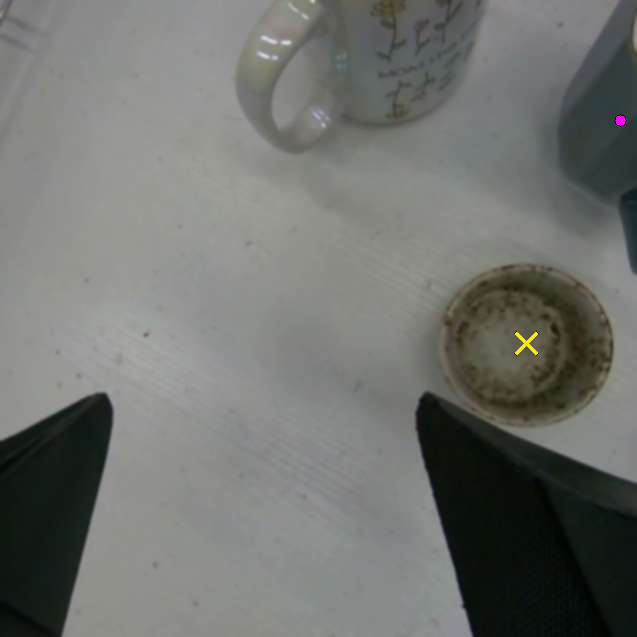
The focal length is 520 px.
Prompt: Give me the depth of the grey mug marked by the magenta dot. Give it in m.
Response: approx. 0.179 m

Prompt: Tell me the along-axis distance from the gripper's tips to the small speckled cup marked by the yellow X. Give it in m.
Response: approx. 0.077 m

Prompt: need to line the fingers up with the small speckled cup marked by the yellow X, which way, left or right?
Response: right

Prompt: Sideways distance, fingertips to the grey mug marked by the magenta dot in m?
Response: right by 0.125 m

